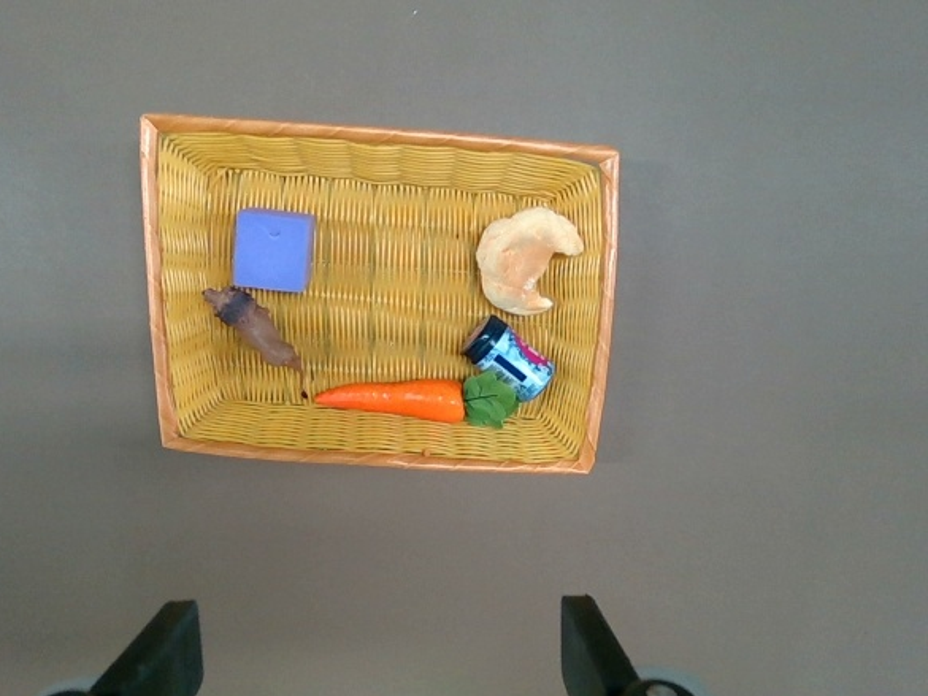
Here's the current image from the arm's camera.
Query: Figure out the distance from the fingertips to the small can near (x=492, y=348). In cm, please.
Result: 40.7
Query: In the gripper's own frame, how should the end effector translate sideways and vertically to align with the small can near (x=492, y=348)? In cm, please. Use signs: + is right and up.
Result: 7.6, 4.6
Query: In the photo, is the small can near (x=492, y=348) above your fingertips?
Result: yes
